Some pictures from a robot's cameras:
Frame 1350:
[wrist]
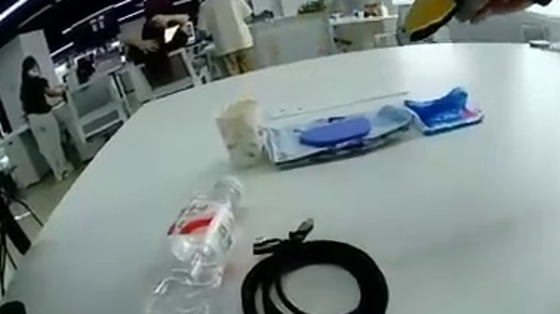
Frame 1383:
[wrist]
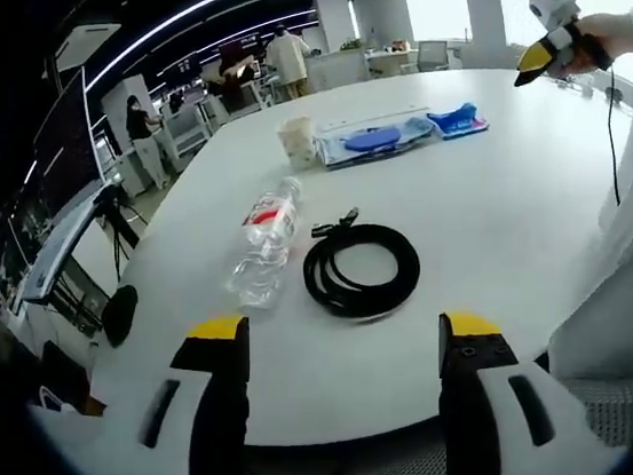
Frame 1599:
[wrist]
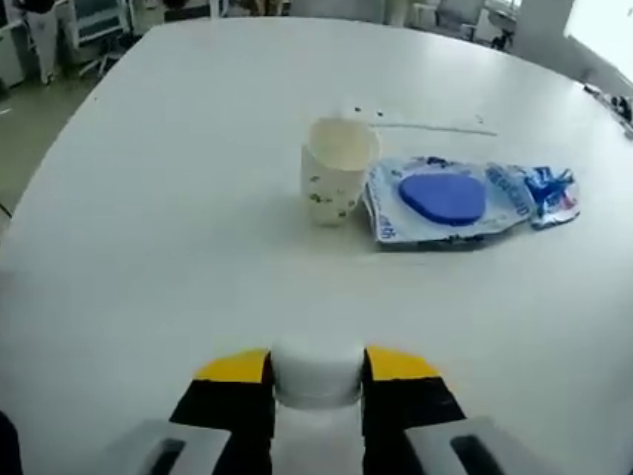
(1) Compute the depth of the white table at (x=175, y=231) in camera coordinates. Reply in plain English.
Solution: That's 0.271 meters.
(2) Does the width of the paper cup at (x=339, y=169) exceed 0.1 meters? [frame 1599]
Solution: No
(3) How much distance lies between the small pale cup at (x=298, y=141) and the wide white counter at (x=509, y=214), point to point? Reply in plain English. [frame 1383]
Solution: Around 0.329 meters.
